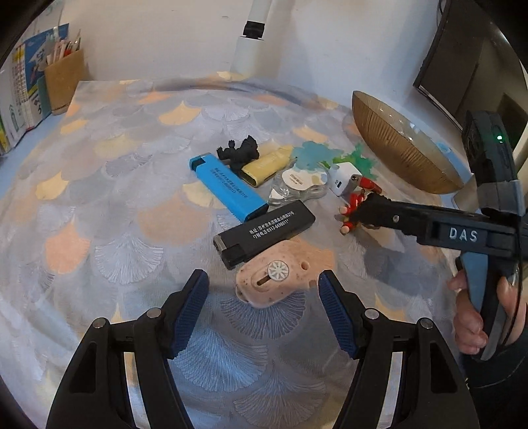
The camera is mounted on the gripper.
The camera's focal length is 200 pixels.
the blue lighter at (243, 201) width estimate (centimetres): 2.4
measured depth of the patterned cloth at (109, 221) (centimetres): 12.5
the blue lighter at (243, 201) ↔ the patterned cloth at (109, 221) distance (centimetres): 10.9
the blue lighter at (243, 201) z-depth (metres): 0.153
